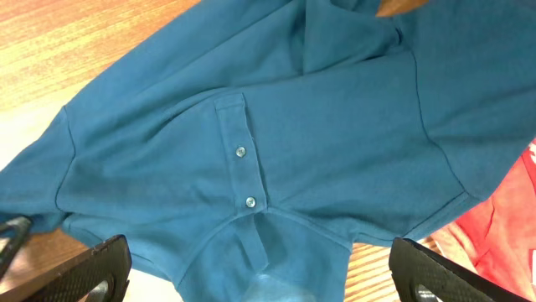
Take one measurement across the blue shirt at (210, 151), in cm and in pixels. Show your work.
Real size ≈ 56.1 cm
Opposite edges: (23, 151), (521, 151)
Size in pixels = 521 - 23 = 498 px
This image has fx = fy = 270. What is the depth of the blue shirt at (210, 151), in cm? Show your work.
Distance = focal length × real size / size in pixels = 270 × 56.1 / 498 = 30.4 cm
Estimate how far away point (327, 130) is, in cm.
32.4
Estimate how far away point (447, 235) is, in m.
0.280
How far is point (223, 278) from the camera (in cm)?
30.2
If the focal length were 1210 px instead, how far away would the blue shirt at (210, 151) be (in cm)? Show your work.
Distance = focal length × real size / size in pixels = 1210 × 56.1 / 498 = 136.3 cm
